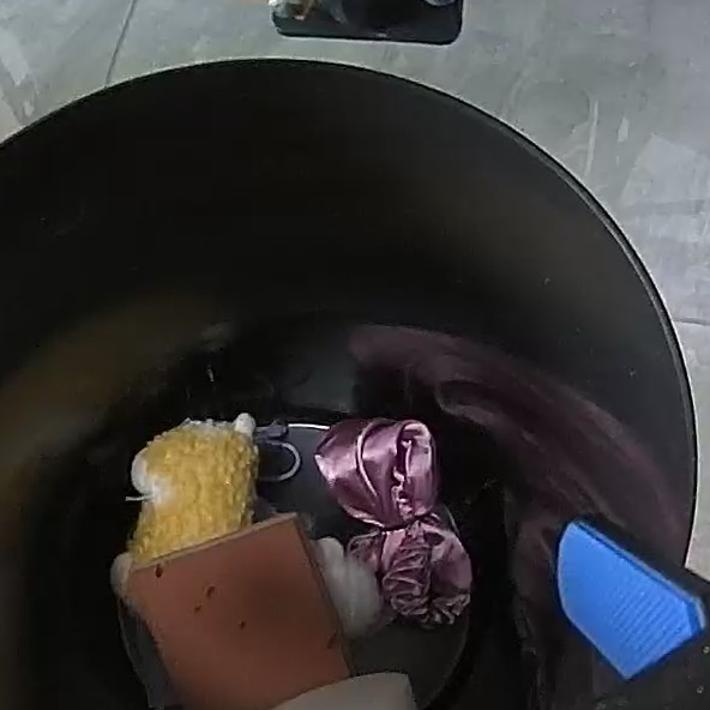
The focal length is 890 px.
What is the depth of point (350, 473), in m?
0.415
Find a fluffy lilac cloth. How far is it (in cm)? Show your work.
Position in the image: (379, 465)
Endpoints: (364, 420), (427, 624)
Span in pixels = sqrt((427 - 364)^2 + (624 - 420)^2) = 214 px
Physical span: about 10.4 cm
Depth = focal length * physical span / span in pixels = 890 * 10.4 / 214 = 43.3 cm
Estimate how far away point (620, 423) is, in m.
0.238
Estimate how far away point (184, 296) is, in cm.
34.5
